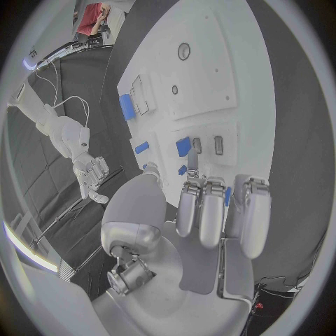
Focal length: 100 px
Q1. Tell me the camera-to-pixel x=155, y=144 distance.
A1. 22.4cm

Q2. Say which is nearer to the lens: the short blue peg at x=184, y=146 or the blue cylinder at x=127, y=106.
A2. the short blue peg

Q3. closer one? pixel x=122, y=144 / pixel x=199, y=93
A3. pixel x=199, y=93

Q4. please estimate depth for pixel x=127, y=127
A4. 32.5cm

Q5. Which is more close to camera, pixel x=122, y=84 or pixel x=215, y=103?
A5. pixel x=215, y=103

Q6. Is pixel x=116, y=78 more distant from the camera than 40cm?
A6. no

